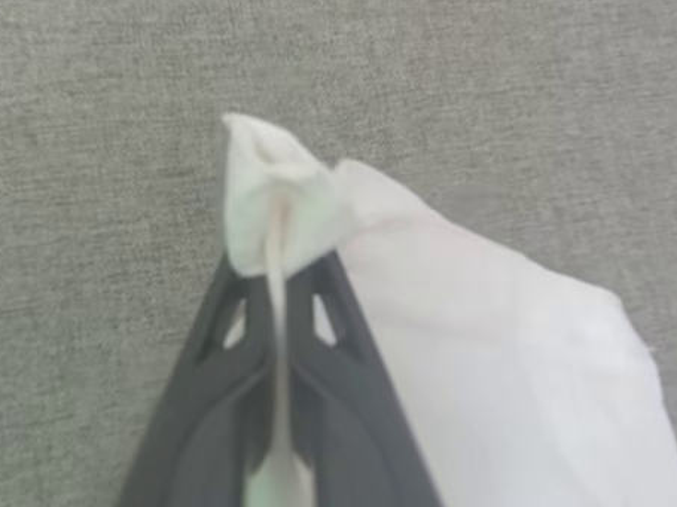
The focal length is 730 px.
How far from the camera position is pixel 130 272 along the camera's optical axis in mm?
154

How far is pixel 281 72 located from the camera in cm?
16.8

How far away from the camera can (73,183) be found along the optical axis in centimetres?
15.3

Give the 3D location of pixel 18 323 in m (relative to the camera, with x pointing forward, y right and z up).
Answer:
(0.148, -0.065, -0.014)

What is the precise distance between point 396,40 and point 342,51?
1.4cm

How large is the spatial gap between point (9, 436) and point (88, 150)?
2.39 inches

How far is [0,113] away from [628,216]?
0.150 m

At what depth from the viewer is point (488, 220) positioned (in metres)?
0.175

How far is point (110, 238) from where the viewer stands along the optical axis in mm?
154

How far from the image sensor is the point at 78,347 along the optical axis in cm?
15.0

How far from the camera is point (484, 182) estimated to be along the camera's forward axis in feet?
0.578

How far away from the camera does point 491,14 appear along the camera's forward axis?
0.601ft

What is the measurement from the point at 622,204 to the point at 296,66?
0.289 ft

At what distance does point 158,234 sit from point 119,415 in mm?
38

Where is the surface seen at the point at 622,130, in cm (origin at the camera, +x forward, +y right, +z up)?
(18.7, 7.2, 3.2)

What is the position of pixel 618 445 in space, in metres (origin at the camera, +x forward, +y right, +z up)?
(0.164, 0.060, -0.041)

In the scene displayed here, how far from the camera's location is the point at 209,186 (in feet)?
0.524
